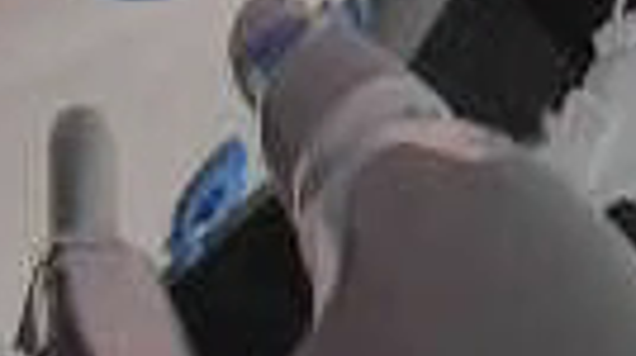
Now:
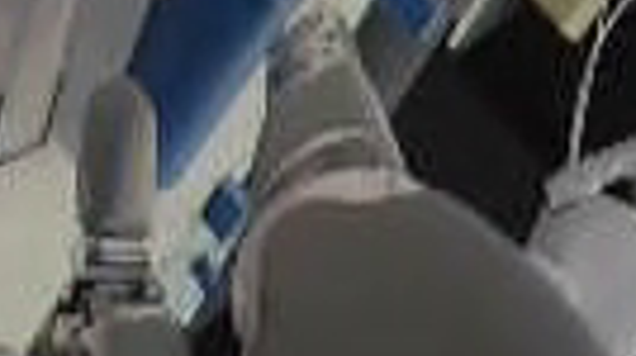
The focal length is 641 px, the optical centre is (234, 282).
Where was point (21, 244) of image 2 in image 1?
[189, 3]
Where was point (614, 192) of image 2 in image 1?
out of view
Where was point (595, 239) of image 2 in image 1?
out of view
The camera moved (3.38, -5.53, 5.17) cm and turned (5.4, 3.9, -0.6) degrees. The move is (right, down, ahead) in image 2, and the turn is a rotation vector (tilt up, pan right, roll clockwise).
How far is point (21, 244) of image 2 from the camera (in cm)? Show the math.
Match in image 1: (189, 3)
Lens distortion: too large to triangulate
Estimated depth ≈ 19.5 cm
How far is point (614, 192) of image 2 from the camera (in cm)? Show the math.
Match in image 1: out of view, so can't triangulate
Estimated depth ≈ 36.2 cm
